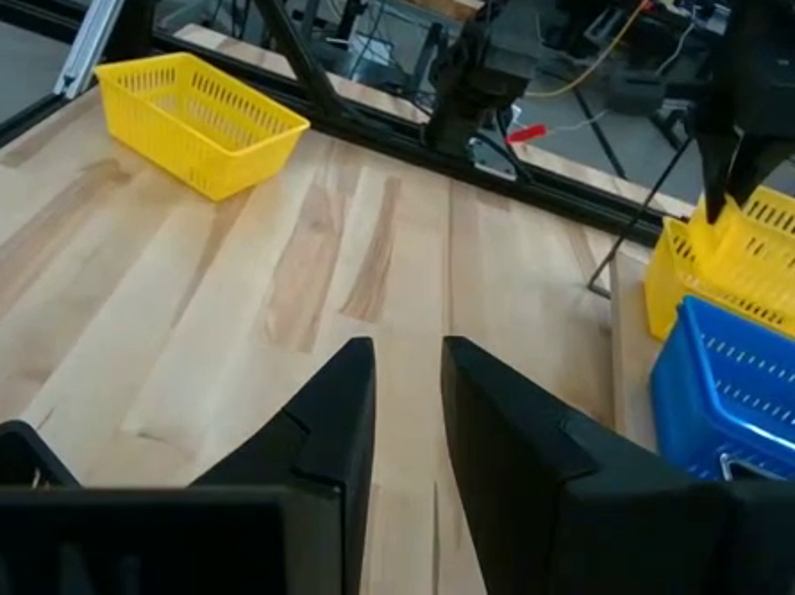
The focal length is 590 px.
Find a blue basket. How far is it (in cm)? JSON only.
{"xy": [760, 404], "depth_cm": 38.3}
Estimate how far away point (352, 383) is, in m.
0.09
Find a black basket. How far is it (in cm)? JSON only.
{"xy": [6, 458], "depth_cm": 22.6}
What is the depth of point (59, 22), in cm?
59.5
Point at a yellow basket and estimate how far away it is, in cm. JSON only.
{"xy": [197, 100], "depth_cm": 56.0}
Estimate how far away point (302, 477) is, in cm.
6.0
